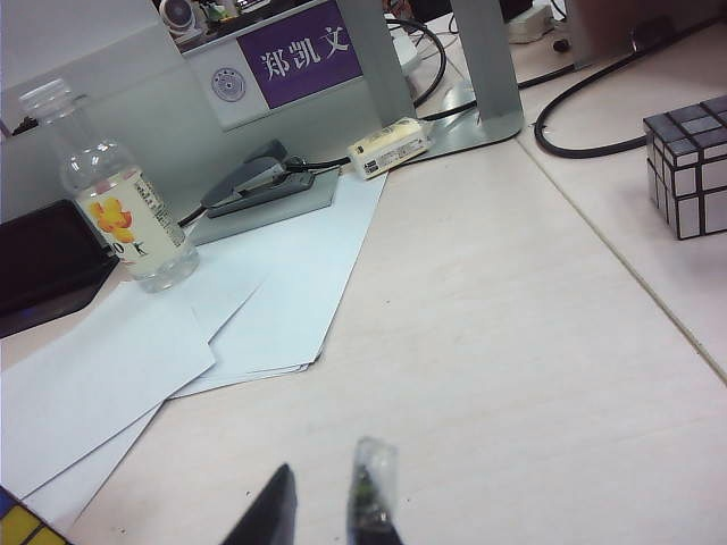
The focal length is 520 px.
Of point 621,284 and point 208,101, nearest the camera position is point 621,284.
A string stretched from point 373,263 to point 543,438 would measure 21.4 centimeters.
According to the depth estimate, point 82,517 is 31.0 centimeters from the camera.
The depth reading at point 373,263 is 42.6 centimeters.
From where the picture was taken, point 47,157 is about 61.8 centimeters away.
